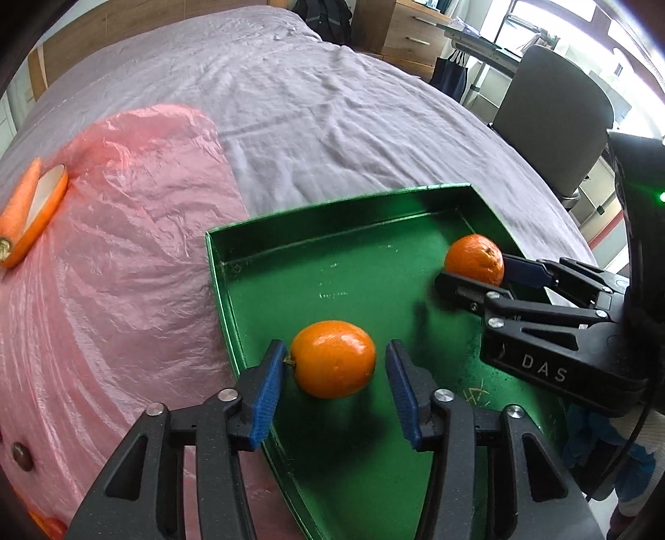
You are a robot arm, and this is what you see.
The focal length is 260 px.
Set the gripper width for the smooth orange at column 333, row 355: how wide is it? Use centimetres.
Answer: 3.9 centimetres or so.
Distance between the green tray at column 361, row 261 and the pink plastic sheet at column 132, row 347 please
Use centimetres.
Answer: 16.2 centimetres or so.
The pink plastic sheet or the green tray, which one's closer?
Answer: Pretty sure it's the pink plastic sheet.
